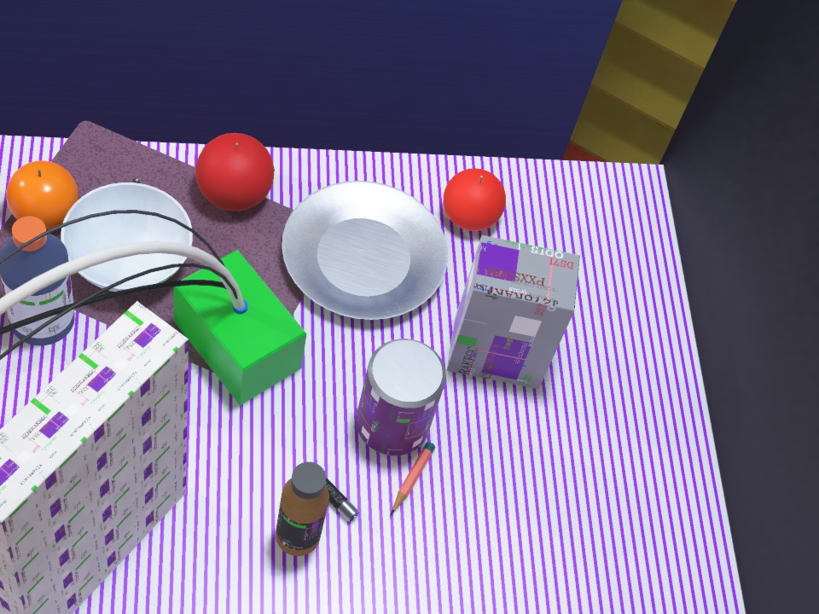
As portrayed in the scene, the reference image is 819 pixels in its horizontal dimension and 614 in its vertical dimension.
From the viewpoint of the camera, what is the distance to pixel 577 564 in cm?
136.5

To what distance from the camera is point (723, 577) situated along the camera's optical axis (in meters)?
1.379

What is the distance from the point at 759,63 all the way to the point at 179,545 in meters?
0.718

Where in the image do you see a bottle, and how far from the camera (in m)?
[30,268], 1.307 m

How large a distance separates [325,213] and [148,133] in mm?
610

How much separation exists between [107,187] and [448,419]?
0.425 meters

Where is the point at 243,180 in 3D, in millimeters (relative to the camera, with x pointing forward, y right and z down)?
(1467, -172, -131)

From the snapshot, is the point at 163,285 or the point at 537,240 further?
the point at 537,240

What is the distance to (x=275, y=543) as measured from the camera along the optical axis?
4.372ft

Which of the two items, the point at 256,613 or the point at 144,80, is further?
the point at 144,80

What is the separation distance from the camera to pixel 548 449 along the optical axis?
1.426 meters

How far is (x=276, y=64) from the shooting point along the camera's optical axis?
6.343 feet

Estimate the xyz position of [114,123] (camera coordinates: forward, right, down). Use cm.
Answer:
(202.1, -42.0, -26.2)

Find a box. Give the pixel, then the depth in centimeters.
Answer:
(513, 311), 134.7 centimeters

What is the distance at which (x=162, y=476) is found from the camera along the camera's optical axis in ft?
4.110

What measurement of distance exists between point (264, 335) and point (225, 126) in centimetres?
74.6

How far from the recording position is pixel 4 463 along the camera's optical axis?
102.5cm

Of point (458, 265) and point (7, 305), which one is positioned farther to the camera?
point (458, 265)

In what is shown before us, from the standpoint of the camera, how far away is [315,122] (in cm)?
204.4
